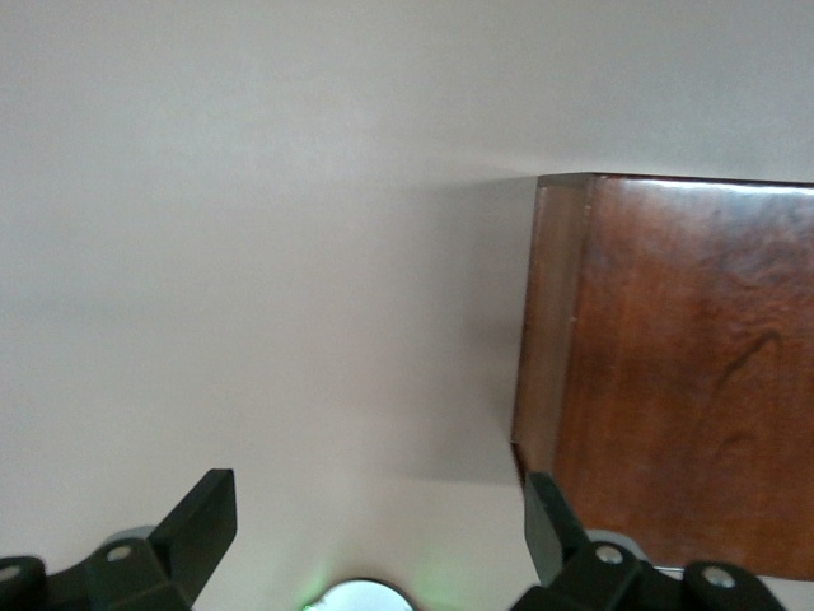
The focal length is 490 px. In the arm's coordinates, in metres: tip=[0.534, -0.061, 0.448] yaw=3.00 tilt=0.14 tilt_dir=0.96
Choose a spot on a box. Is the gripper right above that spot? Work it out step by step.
Box: pixel (687, 369)
Going straight down, the gripper lands at: (425, 282)
Gap right in the picture ≈ 0.219 m
Gap up in the picture ≈ -0.042 m
Picture right, in the arm's axes = (cos(yaw), sin(yaw)) = (cos(3.00), sin(3.00)) = (-0.990, 0.141)
Picture up, in the arm's axes = (-sin(yaw), cos(yaw)) = (-0.141, -0.990)
Move = gap right × picture right + gap up × picture up = 0.219 × (-0.990, 0.141) + (-0.042) × (-0.141, -0.990) = (-0.211, 0.072) m
New position = tip + move = (0.534, -0.061) + (-0.211, 0.072) = (0.323, 0.011) m
Length of the move = √((-0.211)² + 0.072²) = 0.223 m
Lined up (within 0.02 m)? 0.223 ≥ 0.02, so no
